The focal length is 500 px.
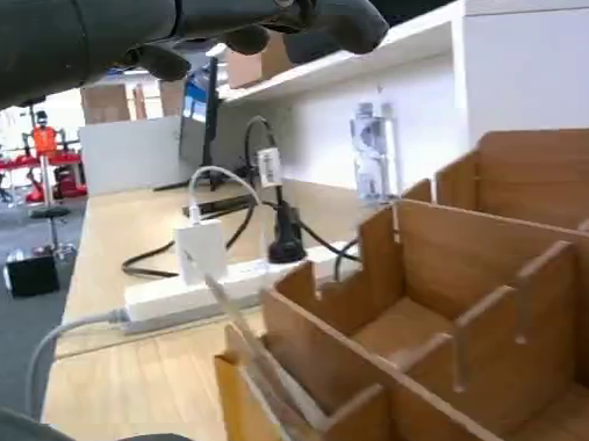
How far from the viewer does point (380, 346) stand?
22.1cm

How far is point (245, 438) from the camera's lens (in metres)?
0.218

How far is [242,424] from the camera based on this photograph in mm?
219

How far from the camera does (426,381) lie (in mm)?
144

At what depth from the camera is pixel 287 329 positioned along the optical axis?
0.197 meters

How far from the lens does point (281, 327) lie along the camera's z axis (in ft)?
0.663

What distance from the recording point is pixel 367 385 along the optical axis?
149 millimetres

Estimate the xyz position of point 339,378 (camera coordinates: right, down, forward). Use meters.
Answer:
(0.015, 0.052, 0.165)

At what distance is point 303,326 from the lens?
0.601ft

